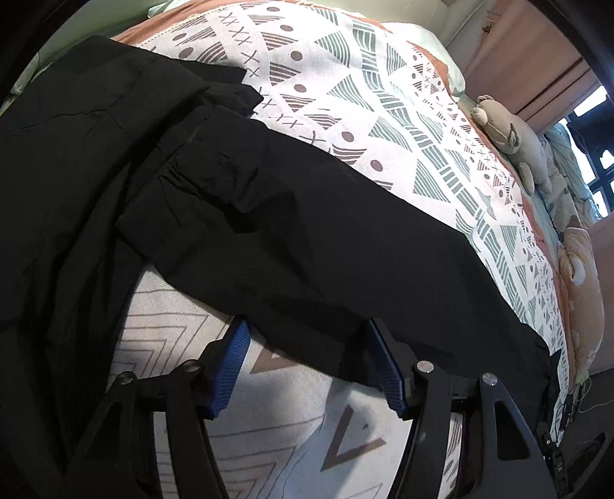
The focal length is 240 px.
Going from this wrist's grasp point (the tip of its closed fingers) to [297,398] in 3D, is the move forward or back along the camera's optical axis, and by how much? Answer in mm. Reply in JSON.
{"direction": "back", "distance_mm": 23}

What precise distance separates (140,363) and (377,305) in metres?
0.135

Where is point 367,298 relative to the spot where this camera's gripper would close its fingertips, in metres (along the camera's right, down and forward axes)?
(0.037, -0.012, 0.003)

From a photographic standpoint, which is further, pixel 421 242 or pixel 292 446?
pixel 421 242

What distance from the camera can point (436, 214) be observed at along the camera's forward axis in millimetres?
217

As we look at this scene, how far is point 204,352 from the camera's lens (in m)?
0.081

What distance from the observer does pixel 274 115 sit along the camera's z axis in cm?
17.4

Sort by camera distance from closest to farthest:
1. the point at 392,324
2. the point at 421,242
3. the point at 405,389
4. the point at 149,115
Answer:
the point at 405,389
the point at 149,115
the point at 392,324
the point at 421,242

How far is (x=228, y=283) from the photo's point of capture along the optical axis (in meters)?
0.113

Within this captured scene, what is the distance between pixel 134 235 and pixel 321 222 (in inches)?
4.12

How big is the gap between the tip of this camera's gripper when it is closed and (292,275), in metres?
0.028

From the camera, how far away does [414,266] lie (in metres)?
0.155

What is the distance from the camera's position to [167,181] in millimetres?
110

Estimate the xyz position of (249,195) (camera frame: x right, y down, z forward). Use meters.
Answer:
(-0.031, -0.036, 0.126)

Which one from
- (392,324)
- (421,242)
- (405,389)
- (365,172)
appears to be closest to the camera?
(405,389)

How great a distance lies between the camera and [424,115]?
1.026ft

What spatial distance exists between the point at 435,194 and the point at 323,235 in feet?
0.586

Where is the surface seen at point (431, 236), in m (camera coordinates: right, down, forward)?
(0.103, -0.019, 0.172)

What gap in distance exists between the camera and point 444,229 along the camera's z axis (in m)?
0.182

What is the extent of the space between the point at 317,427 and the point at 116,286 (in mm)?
128

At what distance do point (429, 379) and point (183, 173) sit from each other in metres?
0.147

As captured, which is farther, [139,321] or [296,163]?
[296,163]

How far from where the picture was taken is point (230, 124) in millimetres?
131

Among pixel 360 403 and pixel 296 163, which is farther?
pixel 296 163

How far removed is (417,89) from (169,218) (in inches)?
20.42

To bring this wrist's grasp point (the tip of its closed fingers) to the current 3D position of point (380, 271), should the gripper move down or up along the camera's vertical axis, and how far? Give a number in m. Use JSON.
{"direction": "up", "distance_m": 0.028}

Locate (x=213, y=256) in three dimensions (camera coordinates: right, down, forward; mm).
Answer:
(-47, -2, 115)
